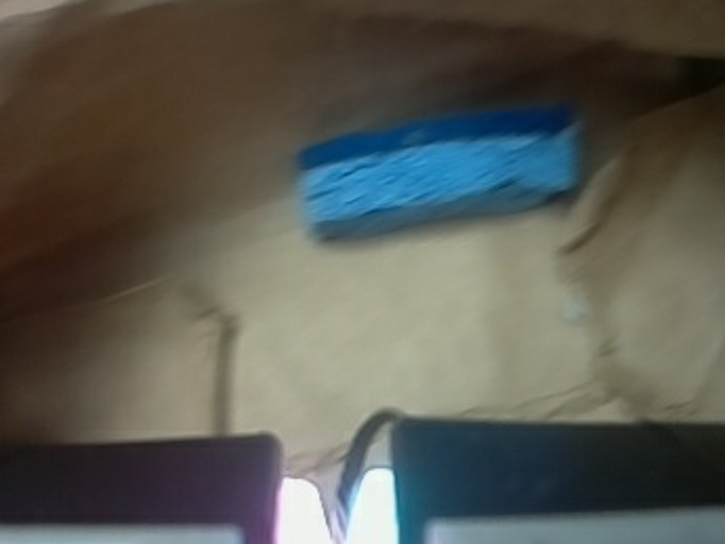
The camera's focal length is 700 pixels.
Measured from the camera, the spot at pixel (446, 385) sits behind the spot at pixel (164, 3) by 54 millimetres.
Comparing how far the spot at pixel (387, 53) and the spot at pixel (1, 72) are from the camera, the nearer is the spot at pixel (1, 72).
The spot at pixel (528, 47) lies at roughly 184 millimetres from the camera.
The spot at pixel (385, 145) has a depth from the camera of 172 millimetres.
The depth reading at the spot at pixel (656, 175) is 181 millimetres.
